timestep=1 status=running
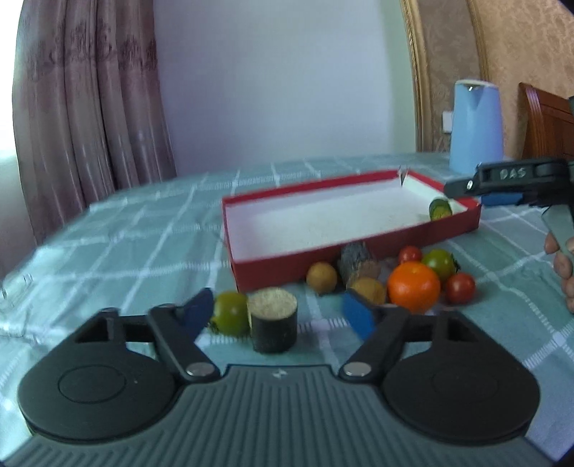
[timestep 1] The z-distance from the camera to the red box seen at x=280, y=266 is 23.0 cm.
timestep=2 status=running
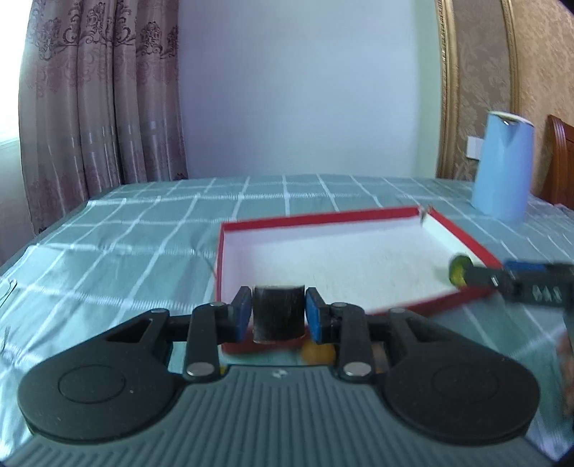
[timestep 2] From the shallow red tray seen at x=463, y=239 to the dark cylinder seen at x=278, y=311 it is 31.0 cm.
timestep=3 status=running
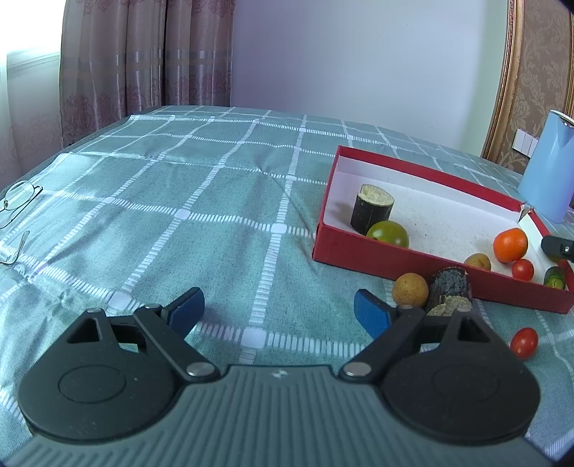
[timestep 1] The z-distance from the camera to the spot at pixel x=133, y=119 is 105.5 cm.
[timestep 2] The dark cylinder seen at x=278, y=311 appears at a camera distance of 13.4 cm.
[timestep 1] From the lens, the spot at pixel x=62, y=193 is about 71.1 cm away.
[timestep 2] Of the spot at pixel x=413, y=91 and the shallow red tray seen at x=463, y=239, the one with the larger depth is the spot at pixel x=413, y=91.
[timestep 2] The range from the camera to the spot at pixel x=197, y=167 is 131.8 cm.
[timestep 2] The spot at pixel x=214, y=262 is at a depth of 31.9 cm.
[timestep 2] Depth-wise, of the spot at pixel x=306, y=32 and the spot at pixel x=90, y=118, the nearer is the spot at pixel x=90, y=118.
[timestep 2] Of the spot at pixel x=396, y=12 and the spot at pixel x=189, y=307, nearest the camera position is the spot at pixel x=189, y=307.
